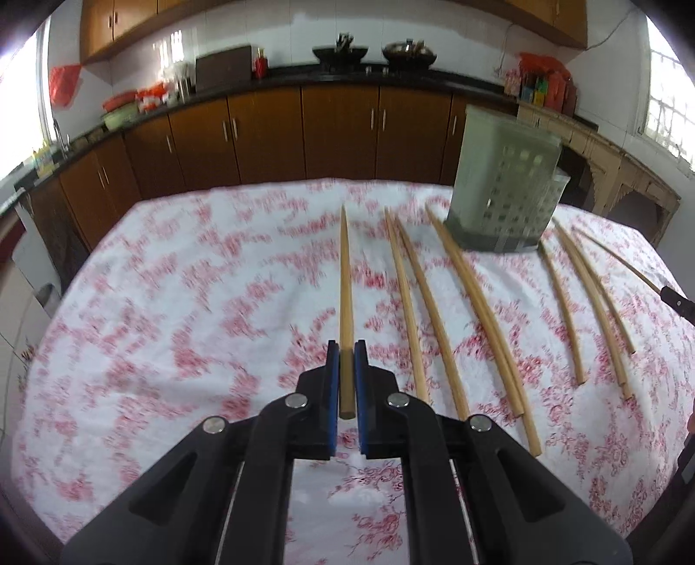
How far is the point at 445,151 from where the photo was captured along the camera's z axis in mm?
1267

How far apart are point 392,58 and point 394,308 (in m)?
1.565

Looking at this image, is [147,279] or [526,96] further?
[526,96]

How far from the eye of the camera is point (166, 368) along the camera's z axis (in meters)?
0.164

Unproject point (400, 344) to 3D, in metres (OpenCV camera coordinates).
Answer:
(0.039, 0.045, 0.189)

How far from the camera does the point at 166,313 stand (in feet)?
0.661

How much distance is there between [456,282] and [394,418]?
0.187 meters

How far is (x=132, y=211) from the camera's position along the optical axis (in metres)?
0.345

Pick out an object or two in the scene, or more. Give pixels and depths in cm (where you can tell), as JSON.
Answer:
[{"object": "red bag", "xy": [62, 85]}, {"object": "brown board", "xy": [223, 67]}, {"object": "white cloth", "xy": [182, 304], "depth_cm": 20.9}, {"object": "black counter", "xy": [282, 82], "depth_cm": 98.8}, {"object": "red bottle", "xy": [260, 65], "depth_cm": 121.9}]

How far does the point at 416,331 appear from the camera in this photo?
0.193 metres

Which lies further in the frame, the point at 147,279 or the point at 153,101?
the point at 153,101

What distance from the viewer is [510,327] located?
197 millimetres

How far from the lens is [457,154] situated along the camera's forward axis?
1273 mm

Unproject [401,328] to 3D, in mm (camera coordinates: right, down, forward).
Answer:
(42, 35, 199)

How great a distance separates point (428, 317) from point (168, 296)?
23.8 cm

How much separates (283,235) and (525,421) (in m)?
0.284

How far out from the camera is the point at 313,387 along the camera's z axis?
0.292ft

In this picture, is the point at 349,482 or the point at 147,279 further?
the point at 147,279
